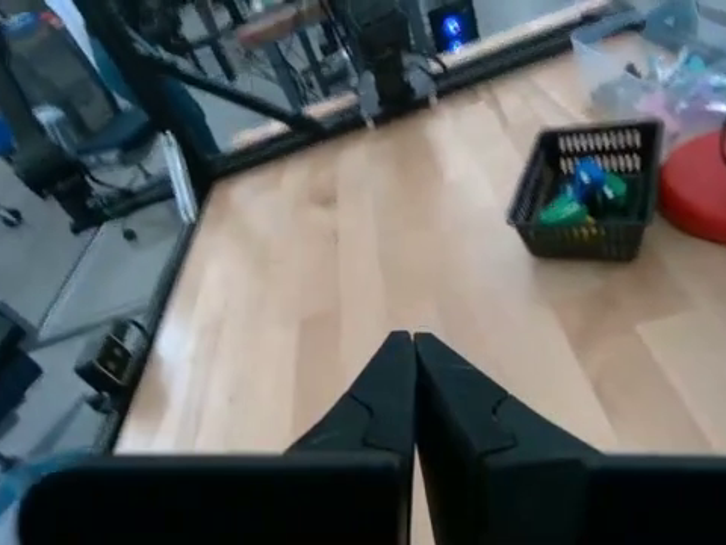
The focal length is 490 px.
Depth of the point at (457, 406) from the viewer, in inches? 2.8
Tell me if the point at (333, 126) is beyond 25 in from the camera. yes
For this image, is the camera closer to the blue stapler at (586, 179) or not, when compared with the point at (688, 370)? no
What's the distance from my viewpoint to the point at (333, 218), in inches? 25.1
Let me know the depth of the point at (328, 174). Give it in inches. 29.0
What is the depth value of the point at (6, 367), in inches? 48.4
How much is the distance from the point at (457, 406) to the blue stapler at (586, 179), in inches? 17.9
